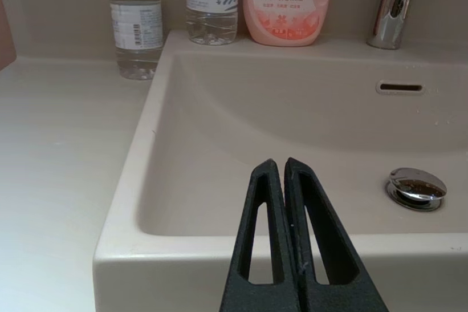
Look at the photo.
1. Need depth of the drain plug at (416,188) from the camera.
about 42.2 centimetres
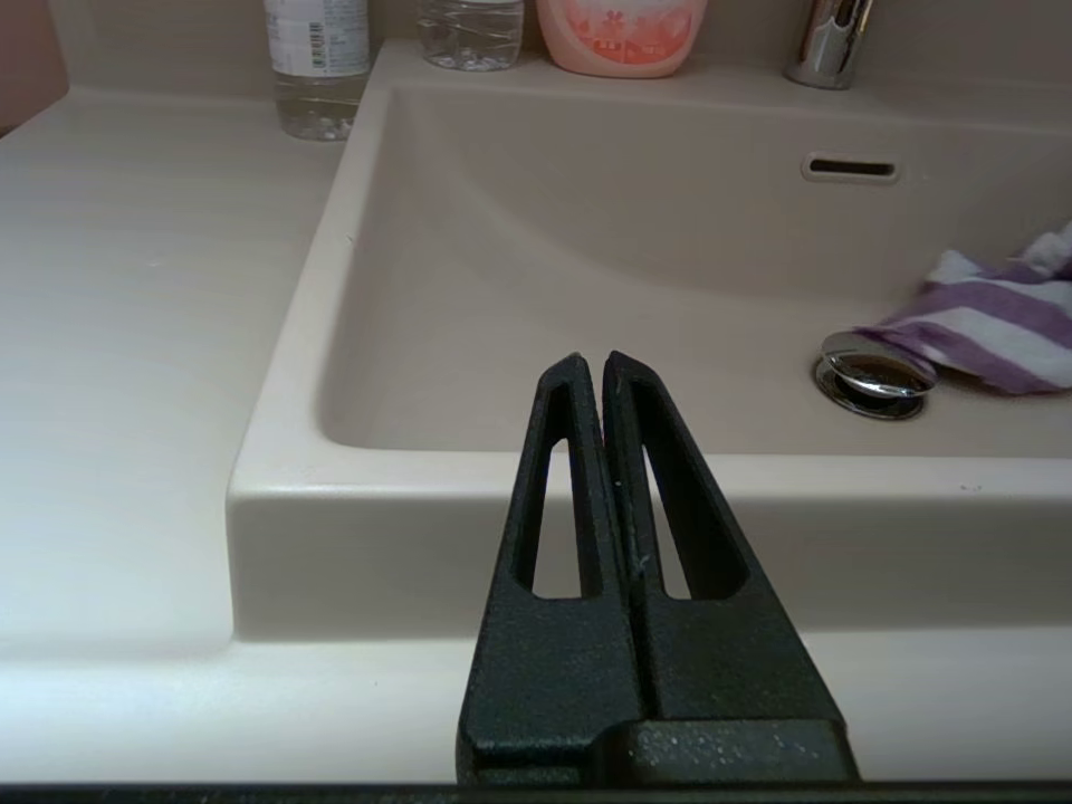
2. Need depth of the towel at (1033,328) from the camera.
about 40.3 centimetres
